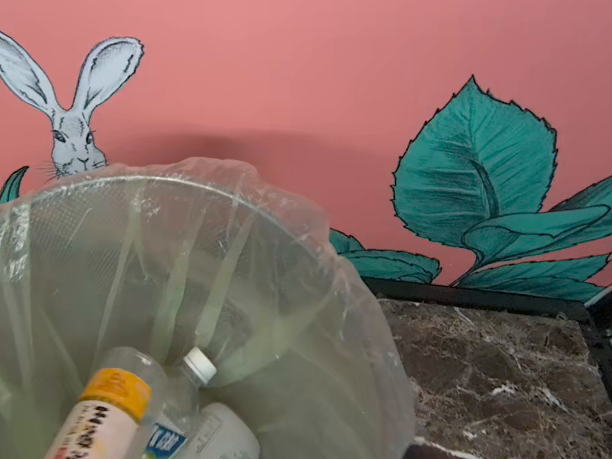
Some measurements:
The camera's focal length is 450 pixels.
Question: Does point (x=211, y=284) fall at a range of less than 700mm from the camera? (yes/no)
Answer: Yes

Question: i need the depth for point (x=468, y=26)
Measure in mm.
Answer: The distance from the camera to point (x=468, y=26) is 403mm.

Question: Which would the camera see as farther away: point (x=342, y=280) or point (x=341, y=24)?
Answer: Of point (x=342, y=280) and point (x=341, y=24), the more remote from the camera is point (x=341, y=24).

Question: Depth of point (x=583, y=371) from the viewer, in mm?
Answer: The camera sees point (x=583, y=371) at a depth of 613mm.

